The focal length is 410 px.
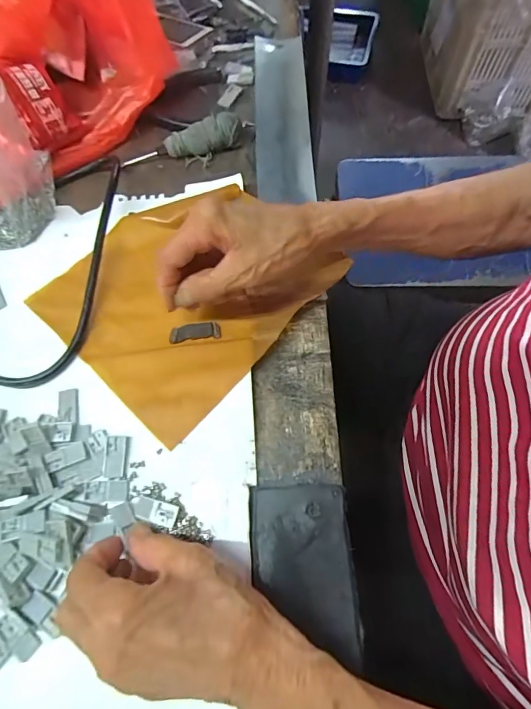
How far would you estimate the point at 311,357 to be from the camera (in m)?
0.307

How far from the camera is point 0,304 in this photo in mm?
339

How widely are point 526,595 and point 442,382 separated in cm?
13.1

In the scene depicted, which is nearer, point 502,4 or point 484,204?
point 484,204

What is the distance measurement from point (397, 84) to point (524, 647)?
172.3 centimetres

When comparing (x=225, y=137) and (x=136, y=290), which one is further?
(x=225, y=137)

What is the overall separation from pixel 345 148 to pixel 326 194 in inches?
6.63

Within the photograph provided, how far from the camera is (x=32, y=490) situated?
26.3 centimetres

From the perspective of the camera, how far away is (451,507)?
254 millimetres

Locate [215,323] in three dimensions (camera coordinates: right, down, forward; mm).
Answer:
(-39, -24, 318)

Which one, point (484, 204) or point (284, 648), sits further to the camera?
point (484, 204)

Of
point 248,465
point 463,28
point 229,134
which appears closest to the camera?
point 248,465

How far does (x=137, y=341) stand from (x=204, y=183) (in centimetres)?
16.2

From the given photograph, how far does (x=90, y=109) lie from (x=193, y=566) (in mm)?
462

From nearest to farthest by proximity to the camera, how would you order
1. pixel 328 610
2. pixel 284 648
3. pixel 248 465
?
1. pixel 284 648
2. pixel 328 610
3. pixel 248 465

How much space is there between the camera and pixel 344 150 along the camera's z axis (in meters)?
1.425

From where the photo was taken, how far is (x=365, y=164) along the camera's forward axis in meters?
1.127

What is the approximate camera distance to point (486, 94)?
1.272 metres

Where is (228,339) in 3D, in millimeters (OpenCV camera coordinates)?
(-28, -11, 308)

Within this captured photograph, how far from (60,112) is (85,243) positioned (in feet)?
0.460

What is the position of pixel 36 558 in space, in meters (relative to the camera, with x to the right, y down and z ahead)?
(-0.139, 0.124, 0.247)

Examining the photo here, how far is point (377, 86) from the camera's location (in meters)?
1.483

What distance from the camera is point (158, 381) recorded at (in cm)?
29.6
